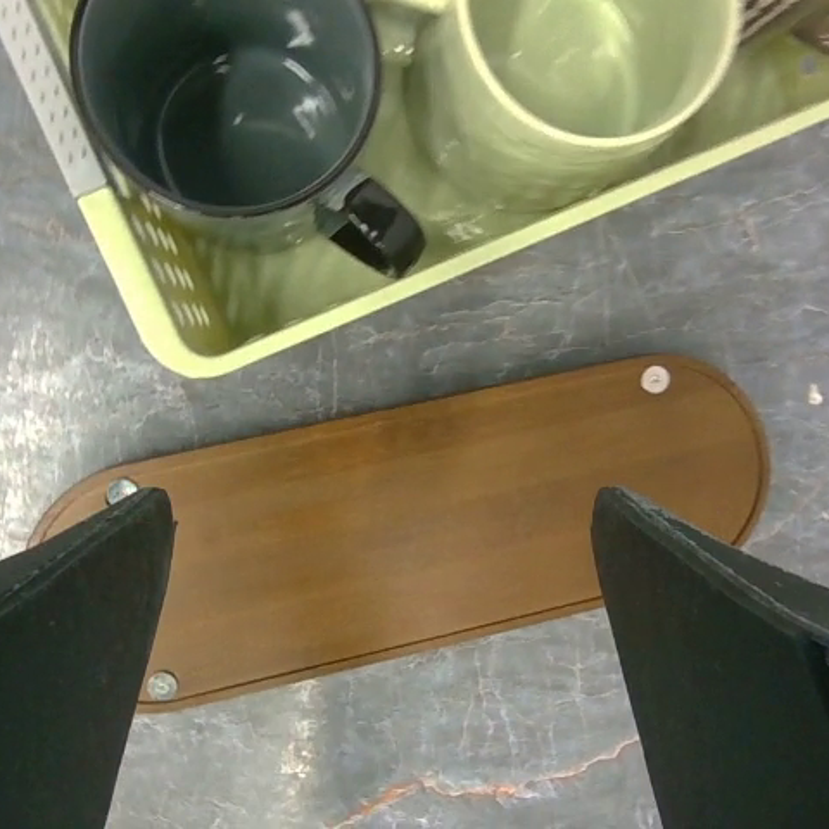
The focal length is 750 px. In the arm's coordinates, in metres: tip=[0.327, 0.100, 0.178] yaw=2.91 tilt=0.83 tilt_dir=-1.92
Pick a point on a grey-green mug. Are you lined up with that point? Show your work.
Grey-green mug: at (227, 87)
Spot straight below the gripper: (338, 437)
Error right in the image ~ -0.043 m
Error up in the image ~ 0.138 m
Image right, in the arm's axes = (cos(yaw), sin(yaw)) = (cos(2.91), sin(2.91)) = (-0.973, 0.230)
Image up, in the arm's axes = (-sin(yaw), cos(yaw)) = (-0.230, -0.973)
Move = error right * image right + error up * image up = -0.043 * (-0.973, 0.230) + 0.138 * (-0.230, -0.973) = (0.010, -0.144) m
New position = tip + move = (0.327, 0.100) + (0.010, -0.144) = (0.337, -0.044) m
Distance to move = sqrt(0.010**2 + (-0.144)**2) = 0.144 m
Lined up (within 0.02 m)? 0.144 >= 0.02, so no
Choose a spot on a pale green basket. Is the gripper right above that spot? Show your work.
Pale green basket: at (227, 306)
Spot straight below the gripper: (338, 437)
Error right in the image ~ -0.044 m
Error up in the image ~ 0.052 m
Image right, in the arm's axes = (cos(yaw), sin(yaw)) = (cos(2.91), sin(2.91)) = (-0.973, 0.230)
Image up, in the arm's axes = (-sin(yaw), cos(yaw)) = (-0.230, -0.973)
Move = error right * image right + error up * image up = -0.044 * (-0.973, 0.230) + 0.052 * (-0.230, -0.973) = (0.031, -0.061) m
New position = tip + move = (0.327, 0.100) + (0.031, -0.061) = (0.358, 0.039) m
Distance to move = sqrt(0.031**2 + (-0.061)**2) = 0.068 m
Lined up (within 0.02 m)? 0.068 >= 0.02, so no
